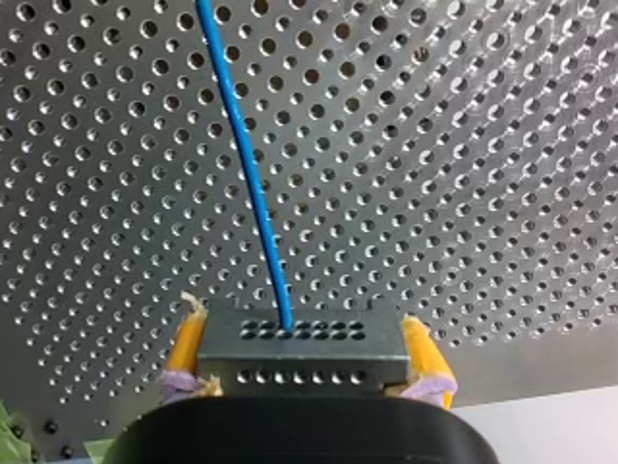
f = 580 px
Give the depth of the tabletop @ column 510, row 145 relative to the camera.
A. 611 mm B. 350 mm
B
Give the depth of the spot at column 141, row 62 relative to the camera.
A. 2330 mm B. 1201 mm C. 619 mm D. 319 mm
D
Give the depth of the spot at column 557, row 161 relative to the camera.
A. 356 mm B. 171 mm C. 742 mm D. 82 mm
A
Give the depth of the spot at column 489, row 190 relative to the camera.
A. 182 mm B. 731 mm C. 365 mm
C
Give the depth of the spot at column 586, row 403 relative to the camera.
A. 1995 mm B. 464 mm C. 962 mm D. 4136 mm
B
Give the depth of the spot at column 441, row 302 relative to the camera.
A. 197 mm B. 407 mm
B
